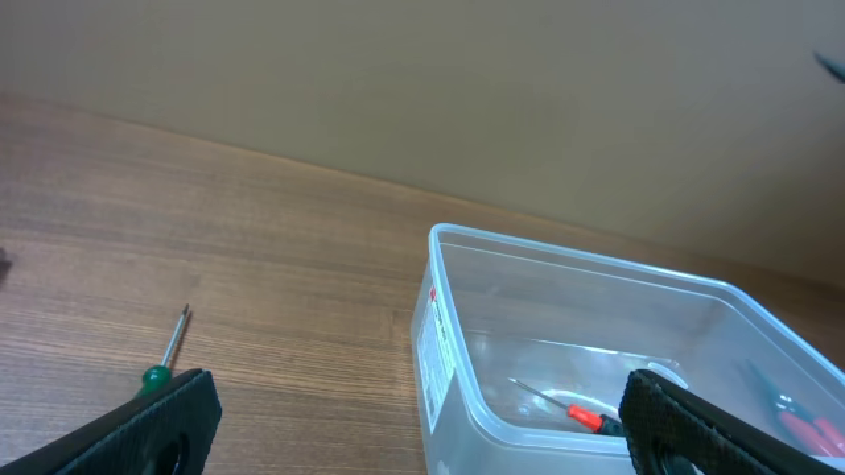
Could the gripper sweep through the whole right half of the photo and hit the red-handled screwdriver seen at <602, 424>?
yes

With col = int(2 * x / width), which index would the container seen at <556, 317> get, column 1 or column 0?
column 1

